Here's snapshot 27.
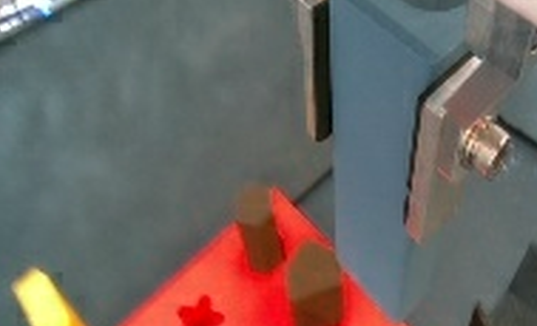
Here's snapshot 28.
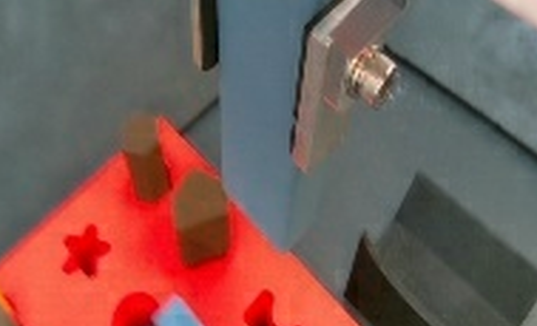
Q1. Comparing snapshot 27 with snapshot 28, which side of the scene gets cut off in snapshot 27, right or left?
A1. right

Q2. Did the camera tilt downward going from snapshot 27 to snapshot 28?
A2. yes

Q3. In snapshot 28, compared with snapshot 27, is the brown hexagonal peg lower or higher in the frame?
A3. higher

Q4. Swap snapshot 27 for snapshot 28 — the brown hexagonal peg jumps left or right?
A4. left

